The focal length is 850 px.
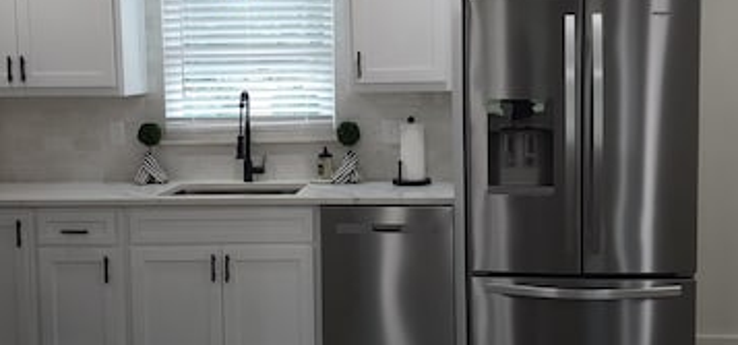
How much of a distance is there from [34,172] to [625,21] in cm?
291

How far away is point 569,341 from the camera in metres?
3.29

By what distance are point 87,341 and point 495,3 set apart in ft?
7.43

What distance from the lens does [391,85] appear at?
12.2 ft

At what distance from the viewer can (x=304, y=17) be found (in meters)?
4.12

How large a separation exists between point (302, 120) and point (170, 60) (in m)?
0.72

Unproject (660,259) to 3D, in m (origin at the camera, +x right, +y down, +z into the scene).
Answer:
(1.10, 0.32, 3.22)

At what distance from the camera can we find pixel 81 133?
423cm

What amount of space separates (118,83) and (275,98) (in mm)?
758

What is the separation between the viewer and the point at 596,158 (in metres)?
3.17

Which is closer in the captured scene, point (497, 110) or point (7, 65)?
point (497, 110)

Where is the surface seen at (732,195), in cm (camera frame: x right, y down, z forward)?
(170, 11, 400)

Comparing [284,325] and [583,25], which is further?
[284,325]

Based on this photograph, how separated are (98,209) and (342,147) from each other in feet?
3.83

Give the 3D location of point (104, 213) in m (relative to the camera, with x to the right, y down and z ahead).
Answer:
(-1.14, 0.18, 3.70)

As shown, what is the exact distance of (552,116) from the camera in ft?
10.5

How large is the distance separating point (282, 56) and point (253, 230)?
962mm

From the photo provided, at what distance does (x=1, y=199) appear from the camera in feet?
12.1

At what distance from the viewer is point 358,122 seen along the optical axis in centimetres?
413

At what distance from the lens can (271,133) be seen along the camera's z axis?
420cm
